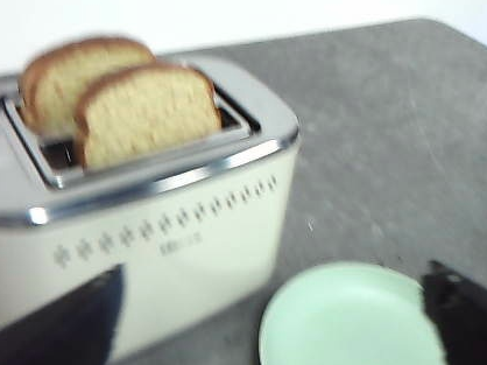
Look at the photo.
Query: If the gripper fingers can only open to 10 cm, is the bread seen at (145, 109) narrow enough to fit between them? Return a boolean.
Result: True
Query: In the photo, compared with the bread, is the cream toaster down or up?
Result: Down
